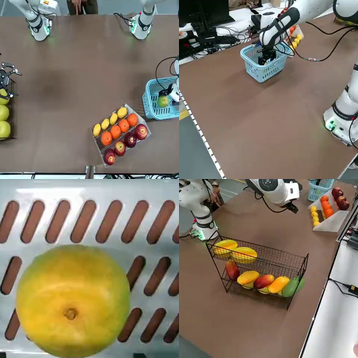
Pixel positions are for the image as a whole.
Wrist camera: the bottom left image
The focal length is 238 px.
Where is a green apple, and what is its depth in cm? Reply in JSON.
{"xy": [73, 301], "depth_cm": 14.6}
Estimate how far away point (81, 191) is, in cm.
19.6
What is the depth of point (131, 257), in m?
0.21
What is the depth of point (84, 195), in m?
0.20
